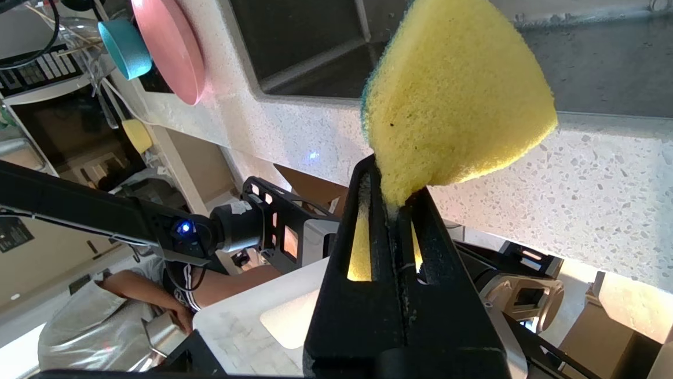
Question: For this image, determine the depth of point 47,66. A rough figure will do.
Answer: About 116 cm from the camera.

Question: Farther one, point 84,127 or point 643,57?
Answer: Point 84,127.

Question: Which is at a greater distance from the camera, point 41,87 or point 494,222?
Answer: point 41,87

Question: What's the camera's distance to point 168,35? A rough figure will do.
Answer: Looks like 58 cm.

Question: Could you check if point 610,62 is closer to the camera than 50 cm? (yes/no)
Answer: yes

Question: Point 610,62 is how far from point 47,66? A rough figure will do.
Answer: It's about 145 cm.

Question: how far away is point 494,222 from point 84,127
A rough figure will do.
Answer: My estimate is 142 cm.

